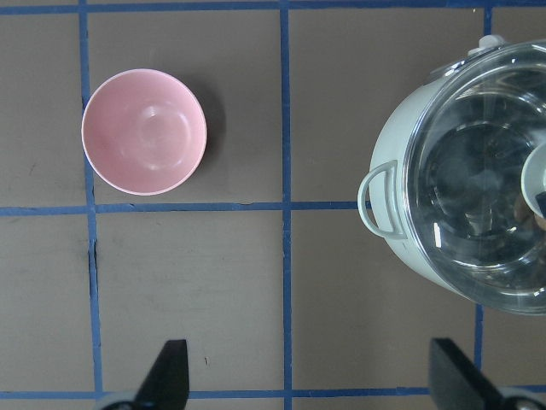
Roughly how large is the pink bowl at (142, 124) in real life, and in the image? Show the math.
Physical size ≈ 13.4 cm
Edge pixels: (144, 69), (144, 195)
Size in pixels = 195 − 69 = 126 px
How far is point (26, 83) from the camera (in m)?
0.475
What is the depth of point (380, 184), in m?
0.388
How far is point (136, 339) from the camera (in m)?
0.497
